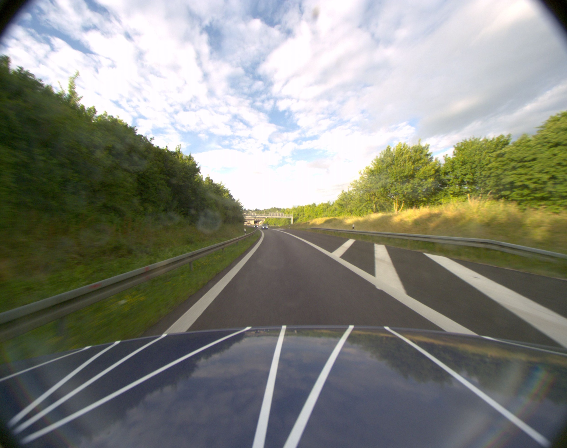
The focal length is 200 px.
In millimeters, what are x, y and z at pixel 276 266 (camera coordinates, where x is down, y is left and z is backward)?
(1594, 308, -7819)

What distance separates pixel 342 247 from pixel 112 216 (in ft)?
41.1

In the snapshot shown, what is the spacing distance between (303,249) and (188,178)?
456 inches

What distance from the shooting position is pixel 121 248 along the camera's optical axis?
24.4ft

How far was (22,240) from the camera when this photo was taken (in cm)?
551

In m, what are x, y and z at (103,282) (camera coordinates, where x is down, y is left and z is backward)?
(1.58, 5.12, -5.62)

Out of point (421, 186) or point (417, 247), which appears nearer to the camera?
point (417, 247)

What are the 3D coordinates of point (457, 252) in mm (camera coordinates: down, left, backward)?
(1043, -6902, -7954)

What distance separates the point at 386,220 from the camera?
21.1m

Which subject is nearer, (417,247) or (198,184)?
(417,247)

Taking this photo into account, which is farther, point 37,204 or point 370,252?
point 370,252

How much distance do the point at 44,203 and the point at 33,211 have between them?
95 centimetres

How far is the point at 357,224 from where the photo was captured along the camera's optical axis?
2722 cm

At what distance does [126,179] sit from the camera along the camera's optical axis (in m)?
9.99

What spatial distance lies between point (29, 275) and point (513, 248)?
1350cm

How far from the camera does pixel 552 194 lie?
8.85 metres

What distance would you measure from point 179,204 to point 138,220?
8261mm

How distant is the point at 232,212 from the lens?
3244 centimetres

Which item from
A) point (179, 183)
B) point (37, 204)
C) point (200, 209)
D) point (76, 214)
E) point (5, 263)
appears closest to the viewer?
point (5, 263)

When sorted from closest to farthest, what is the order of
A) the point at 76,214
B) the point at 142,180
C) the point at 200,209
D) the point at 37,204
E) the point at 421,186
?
the point at 37,204 → the point at 76,214 → the point at 142,180 → the point at 200,209 → the point at 421,186

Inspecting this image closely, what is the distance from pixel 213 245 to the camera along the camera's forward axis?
15.5m

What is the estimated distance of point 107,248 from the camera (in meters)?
6.92

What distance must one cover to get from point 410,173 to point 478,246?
16.7 m
